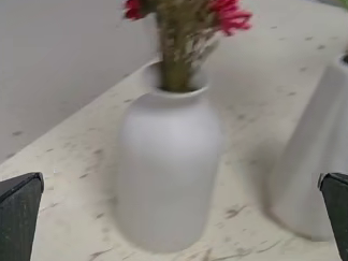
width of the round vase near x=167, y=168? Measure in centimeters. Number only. 7.5
